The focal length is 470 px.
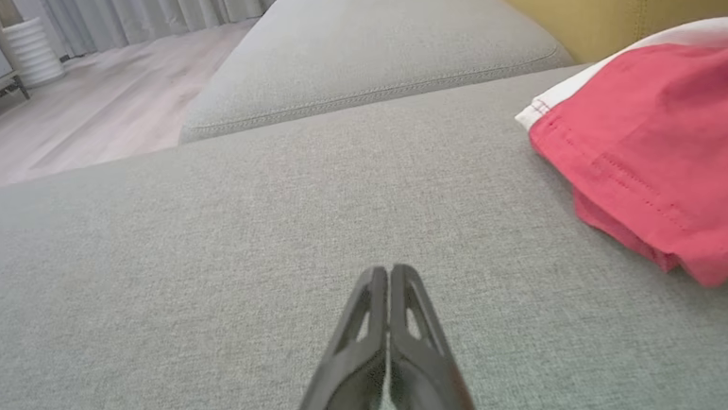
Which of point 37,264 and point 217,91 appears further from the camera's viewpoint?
point 217,91

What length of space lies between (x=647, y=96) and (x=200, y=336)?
0.763ft

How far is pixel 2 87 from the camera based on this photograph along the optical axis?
103.72 inches

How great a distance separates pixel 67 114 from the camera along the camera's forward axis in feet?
7.469

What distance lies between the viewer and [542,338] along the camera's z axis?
17.7 centimetres

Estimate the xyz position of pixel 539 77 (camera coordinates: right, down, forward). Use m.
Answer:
(0.159, -0.114, 0.422)

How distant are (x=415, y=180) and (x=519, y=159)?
0.066m

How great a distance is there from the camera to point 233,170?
35.3 cm

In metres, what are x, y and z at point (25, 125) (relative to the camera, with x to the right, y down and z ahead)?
(-1.611, -0.378, 2.284)

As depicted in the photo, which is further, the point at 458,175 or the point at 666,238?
the point at 458,175

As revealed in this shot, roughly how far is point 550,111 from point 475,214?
0.077m

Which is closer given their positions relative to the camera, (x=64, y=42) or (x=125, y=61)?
(x=125, y=61)

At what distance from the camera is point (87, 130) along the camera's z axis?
1.956 m

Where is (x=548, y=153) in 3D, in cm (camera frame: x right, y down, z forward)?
(9.9, -2.7, 24.8)

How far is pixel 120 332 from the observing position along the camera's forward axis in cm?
22.5

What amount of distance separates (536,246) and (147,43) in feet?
12.943

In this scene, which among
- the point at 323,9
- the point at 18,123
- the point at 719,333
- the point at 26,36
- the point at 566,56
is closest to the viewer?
the point at 719,333

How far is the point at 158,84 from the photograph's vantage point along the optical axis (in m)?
2.397

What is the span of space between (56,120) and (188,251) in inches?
94.62

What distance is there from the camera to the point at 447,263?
8.69 inches

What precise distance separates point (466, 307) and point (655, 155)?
4.14 inches

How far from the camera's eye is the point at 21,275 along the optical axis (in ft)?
0.942

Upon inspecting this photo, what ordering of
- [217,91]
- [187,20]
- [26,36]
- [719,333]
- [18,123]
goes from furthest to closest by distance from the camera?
[187,20]
[26,36]
[18,123]
[217,91]
[719,333]
